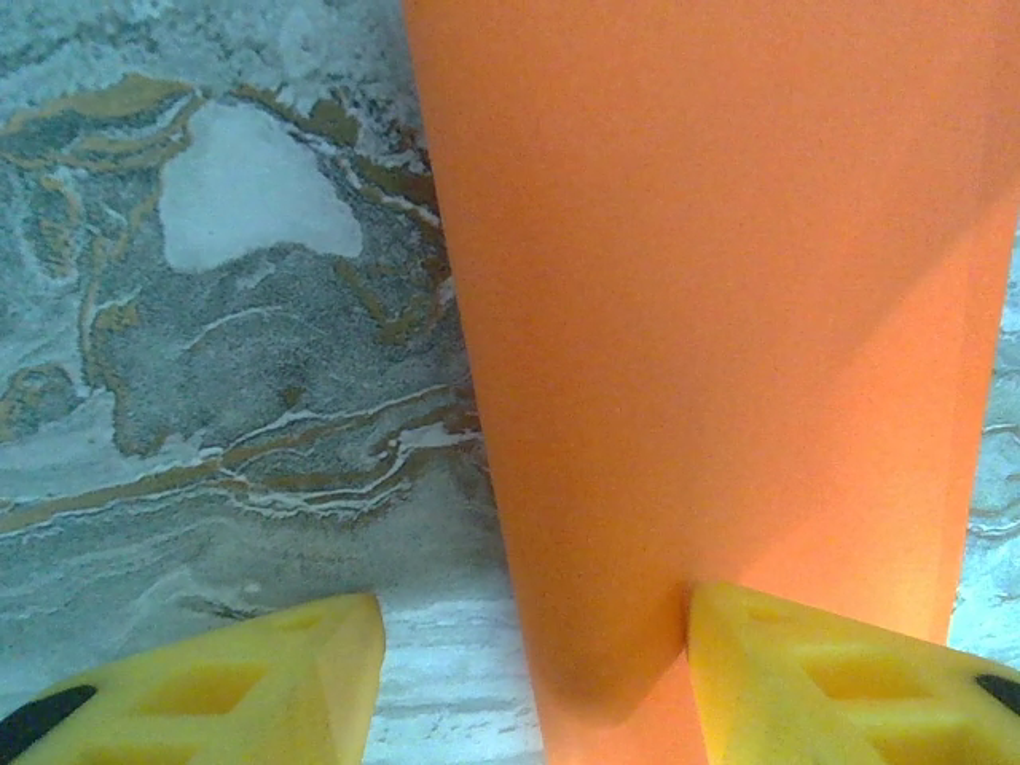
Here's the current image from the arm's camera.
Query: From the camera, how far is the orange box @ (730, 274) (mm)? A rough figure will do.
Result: 86
